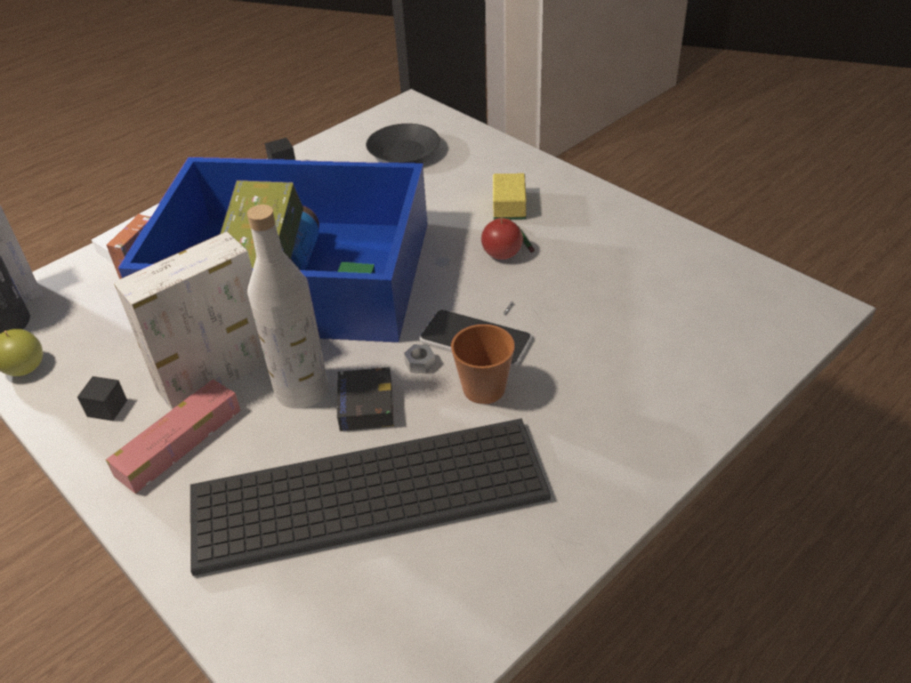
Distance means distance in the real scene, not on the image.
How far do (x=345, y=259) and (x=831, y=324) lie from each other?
2.485 ft

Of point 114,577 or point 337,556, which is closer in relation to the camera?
point 337,556

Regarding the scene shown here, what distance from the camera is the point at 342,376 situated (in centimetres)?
121.5

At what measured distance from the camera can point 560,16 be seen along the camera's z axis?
8.493 feet

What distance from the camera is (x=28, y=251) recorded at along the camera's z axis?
2.67 metres

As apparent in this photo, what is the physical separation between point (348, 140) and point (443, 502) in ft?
3.00

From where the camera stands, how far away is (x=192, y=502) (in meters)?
1.09

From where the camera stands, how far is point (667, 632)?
1.68 metres

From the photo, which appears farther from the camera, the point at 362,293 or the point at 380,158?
the point at 380,158

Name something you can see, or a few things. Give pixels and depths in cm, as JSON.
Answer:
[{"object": "plate", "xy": [403, 142], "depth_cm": 171.2}]

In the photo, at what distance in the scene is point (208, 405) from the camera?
117.7 centimetres

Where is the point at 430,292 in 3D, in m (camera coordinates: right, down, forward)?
(-0.040, -0.078, 1.385)

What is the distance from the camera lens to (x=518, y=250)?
1418 millimetres

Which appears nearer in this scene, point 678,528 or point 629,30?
point 678,528

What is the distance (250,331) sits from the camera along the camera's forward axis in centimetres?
122.9

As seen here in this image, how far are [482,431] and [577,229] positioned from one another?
48.8 cm

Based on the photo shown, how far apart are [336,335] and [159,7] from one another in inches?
129.41

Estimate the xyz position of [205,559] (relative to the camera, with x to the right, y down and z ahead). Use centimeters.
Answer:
(-29.1, 25.4, 102.6)
